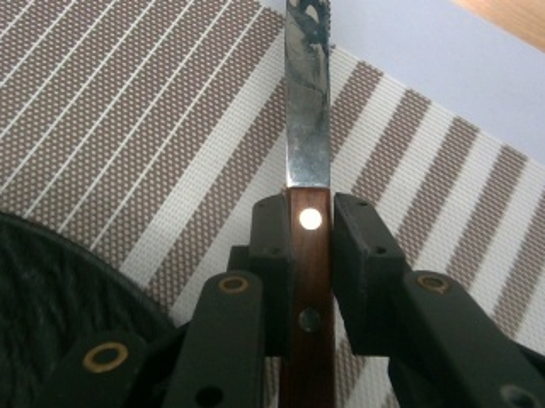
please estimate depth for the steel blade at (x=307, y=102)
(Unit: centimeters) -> 9.7 cm
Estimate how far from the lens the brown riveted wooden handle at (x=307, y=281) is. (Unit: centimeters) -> 8.5 cm
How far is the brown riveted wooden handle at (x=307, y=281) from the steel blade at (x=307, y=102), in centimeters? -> 4.6 cm
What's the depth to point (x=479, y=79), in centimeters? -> 15.5 cm
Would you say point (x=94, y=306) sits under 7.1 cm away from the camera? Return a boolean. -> False
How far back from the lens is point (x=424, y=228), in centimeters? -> 13.9 cm
